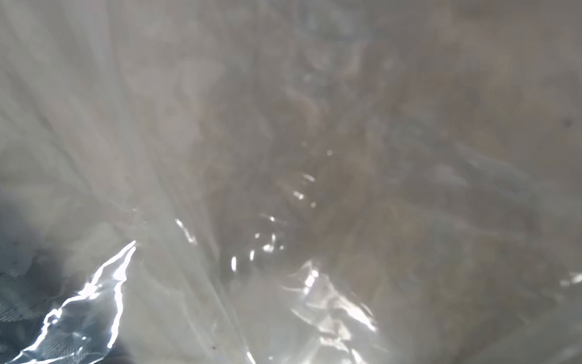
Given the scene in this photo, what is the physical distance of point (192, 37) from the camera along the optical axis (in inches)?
3.84

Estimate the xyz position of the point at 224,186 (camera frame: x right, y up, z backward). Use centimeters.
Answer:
(-2.2, -0.2, -10.3)

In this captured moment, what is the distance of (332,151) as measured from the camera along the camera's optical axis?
0.294 feet

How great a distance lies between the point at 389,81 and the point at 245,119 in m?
0.041

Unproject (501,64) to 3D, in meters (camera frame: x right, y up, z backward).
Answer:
(0.049, 0.025, -0.075)

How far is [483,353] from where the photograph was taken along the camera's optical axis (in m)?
0.085

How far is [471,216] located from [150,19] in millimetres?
106

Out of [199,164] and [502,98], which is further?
[199,164]

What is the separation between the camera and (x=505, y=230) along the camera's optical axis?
0.079 metres

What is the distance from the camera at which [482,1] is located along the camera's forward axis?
75mm

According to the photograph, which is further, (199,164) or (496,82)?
(199,164)

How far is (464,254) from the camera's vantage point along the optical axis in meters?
0.084

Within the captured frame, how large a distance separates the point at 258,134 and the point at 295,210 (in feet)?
0.078

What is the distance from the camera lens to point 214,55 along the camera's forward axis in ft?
0.316

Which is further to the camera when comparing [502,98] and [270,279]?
[270,279]

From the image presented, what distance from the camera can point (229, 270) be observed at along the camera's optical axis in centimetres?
10.8

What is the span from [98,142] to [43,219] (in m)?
0.046

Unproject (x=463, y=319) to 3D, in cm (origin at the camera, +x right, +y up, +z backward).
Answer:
(4.9, -3.7, -8.6)

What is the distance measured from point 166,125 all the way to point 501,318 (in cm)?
11.4

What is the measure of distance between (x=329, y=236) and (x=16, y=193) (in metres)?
0.132

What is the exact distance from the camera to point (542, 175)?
0.244 feet
